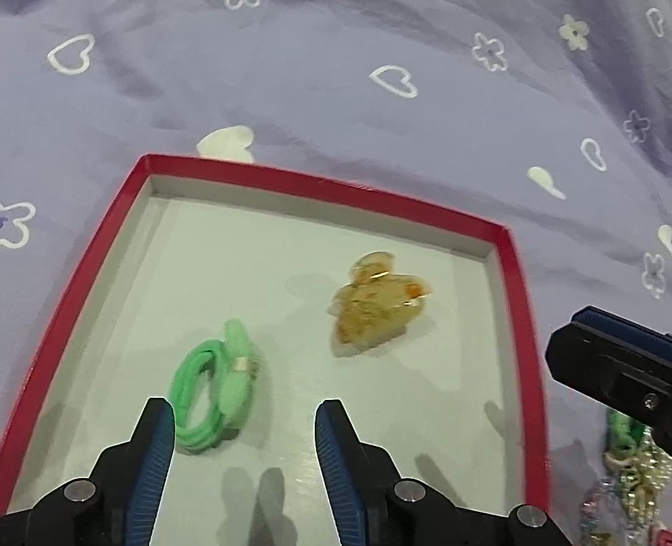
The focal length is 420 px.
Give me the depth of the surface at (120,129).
Roughly 22.5 centimetres.

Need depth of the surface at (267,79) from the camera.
Roughly 27.4 centimetres.

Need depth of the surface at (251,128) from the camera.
Roughly 25.9 centimetres.

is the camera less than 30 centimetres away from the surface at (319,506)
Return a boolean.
True

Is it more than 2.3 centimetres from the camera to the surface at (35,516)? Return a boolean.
True

